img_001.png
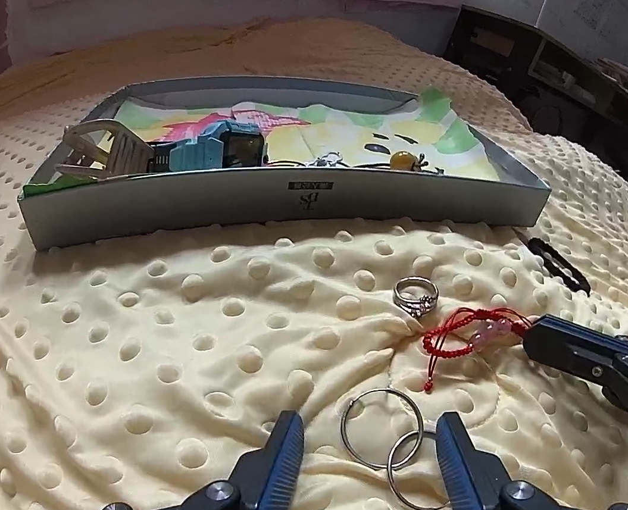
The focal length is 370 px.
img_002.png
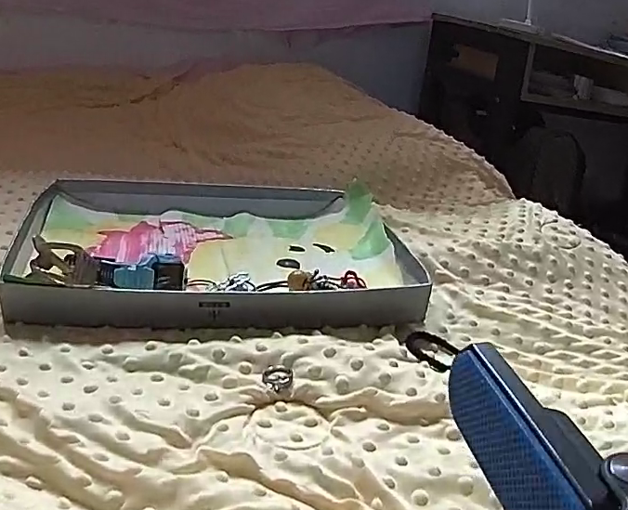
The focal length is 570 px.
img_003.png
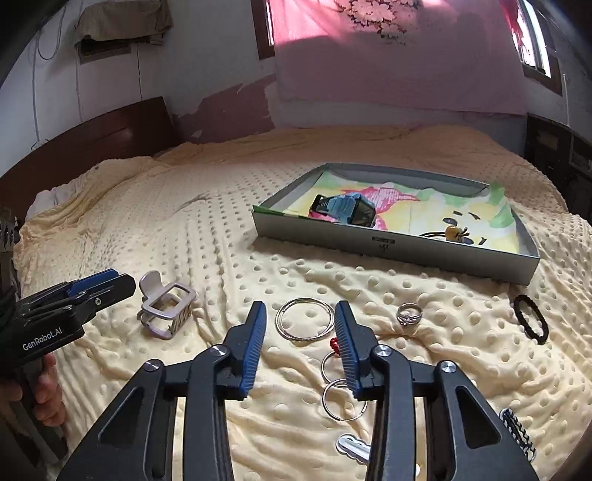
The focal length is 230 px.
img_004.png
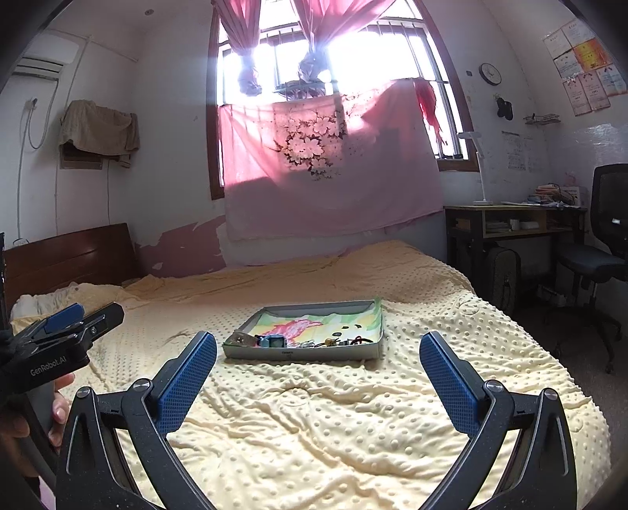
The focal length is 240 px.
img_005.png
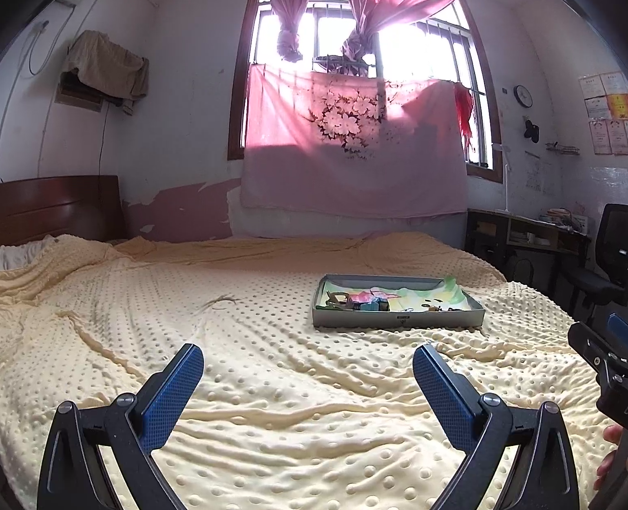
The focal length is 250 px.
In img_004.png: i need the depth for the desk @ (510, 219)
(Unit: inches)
36.8

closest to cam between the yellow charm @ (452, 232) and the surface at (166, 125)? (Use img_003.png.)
yellow charm @ (452, 232)

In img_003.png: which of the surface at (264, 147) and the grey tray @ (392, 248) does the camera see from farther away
surface at (264, 147)

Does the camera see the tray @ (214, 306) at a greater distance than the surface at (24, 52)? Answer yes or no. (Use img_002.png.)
No.

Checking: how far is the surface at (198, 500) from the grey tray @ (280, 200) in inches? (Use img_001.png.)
5.7

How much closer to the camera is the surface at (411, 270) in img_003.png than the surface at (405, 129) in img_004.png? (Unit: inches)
39.5

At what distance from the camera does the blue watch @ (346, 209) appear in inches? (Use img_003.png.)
9.0

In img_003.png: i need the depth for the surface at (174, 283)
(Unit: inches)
8.2

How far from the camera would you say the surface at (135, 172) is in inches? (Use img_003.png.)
31.6

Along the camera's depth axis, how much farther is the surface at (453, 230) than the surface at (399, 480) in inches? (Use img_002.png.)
12.7

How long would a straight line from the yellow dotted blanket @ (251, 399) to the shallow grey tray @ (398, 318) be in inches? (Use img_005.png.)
11.2

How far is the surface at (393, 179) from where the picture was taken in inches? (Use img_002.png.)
32.7

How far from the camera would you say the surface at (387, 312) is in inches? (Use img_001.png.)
5.8

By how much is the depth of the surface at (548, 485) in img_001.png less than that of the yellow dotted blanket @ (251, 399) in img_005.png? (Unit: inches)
5.3

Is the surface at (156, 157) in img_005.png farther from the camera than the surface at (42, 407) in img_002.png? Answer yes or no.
Yes.

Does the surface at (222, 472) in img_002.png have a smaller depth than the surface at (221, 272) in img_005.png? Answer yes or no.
Yes.

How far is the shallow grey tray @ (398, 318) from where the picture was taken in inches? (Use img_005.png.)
16.2

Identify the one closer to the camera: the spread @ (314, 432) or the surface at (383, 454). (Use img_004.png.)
surface at (383, 454)

